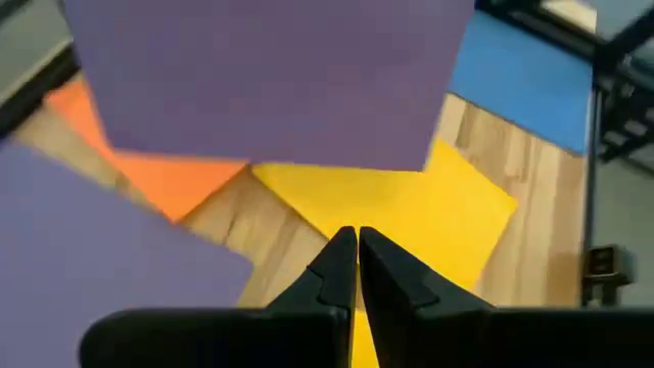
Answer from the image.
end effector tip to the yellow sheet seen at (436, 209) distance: 36.8 cm
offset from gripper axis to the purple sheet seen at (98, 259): left by 24.9 cm and down by 13.0 cm
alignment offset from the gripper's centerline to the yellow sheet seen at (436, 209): right by 13.5 cm and down by 12.6 cm
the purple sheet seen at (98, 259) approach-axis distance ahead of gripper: 19.5 cm
